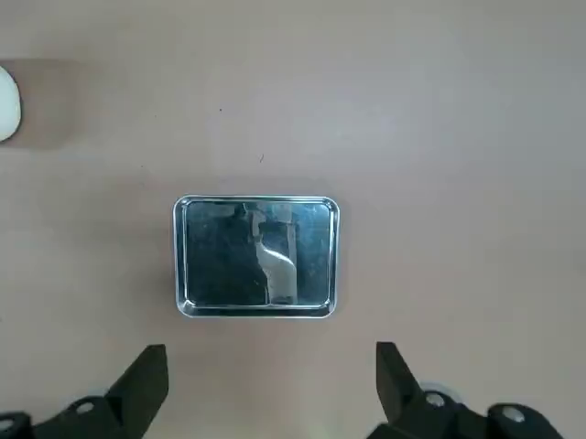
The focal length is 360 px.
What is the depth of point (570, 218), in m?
0.592
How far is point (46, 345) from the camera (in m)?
0.606
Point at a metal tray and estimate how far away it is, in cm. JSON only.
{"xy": [257, 256], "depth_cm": 58.7}
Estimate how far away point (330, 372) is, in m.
0.626
